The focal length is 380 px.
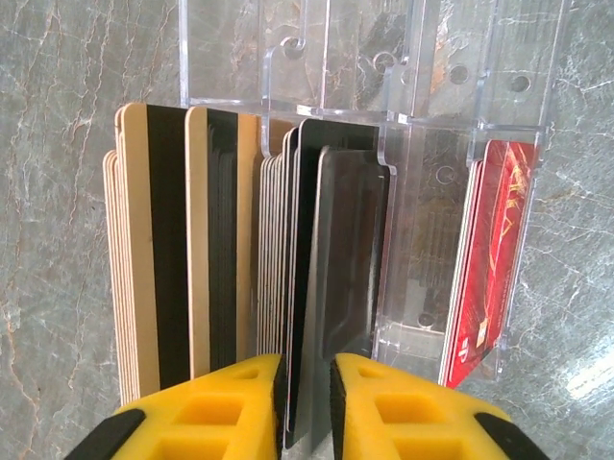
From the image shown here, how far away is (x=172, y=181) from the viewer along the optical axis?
0.08 m

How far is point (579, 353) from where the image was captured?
6.58 inches

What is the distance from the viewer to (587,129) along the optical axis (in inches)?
5.87

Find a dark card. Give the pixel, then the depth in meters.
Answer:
(336, 287), 0.098 meters

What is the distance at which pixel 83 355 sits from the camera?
268 millimetres

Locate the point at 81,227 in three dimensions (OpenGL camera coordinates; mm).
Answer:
(-147, 2, -243)

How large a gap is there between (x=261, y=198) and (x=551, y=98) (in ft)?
0.43

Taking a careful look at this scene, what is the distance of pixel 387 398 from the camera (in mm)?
70

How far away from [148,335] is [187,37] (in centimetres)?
16.7

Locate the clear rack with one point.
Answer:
(327, 57)

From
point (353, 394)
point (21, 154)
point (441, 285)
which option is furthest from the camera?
point (21, 154)

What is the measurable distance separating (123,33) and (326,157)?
0.18m

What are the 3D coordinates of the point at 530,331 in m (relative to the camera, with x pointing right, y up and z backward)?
(0.102, -0.046, -0.171)

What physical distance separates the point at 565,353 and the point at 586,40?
0.13m

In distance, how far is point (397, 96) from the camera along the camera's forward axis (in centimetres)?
16.8

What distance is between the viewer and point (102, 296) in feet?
0.82

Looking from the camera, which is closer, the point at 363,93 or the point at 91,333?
the point at 363,93

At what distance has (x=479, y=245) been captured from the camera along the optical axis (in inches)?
5.01

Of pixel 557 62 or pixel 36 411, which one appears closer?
pixel 557 62
